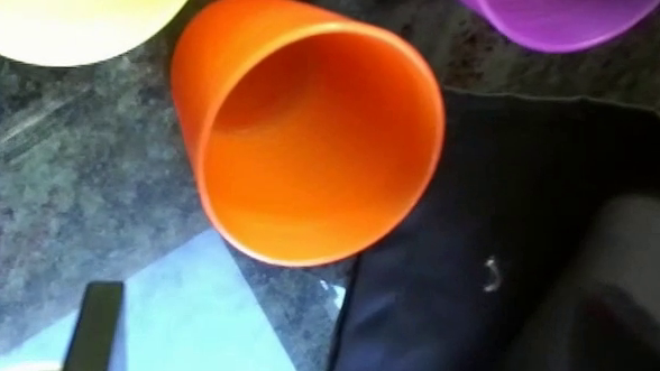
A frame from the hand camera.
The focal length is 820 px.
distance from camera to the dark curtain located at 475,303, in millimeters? 412mm
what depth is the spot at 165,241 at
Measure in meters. 0.335m
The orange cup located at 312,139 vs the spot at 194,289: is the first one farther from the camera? No
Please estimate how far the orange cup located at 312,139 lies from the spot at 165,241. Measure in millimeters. 82mm
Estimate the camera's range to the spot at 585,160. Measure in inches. 15.5in
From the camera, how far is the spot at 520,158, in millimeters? 384mm
